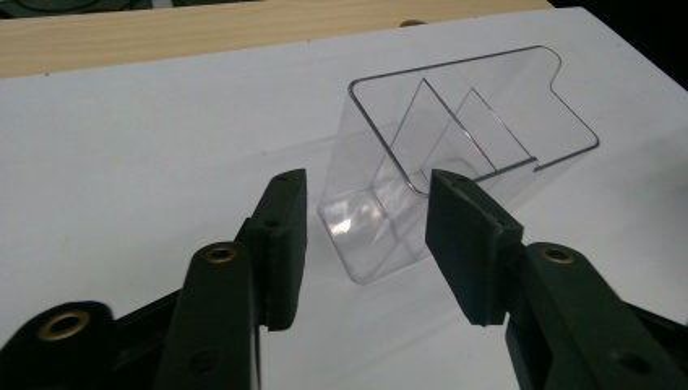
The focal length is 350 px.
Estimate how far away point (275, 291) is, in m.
0.08
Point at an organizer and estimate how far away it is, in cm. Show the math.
Pixel: (469, 117)
Opposite edges: (318, 205), (553, 87)
Apparent size = sqrt((553 - 318)^2 + (205 - 87)^2) = 263 px
Actual size ≈ 15.5 cm
Depth = focal length * actual size / apparent size = 350 * 15.5 / 263 = 20.6 cm
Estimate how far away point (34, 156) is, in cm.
21.4
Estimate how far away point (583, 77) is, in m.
0.38
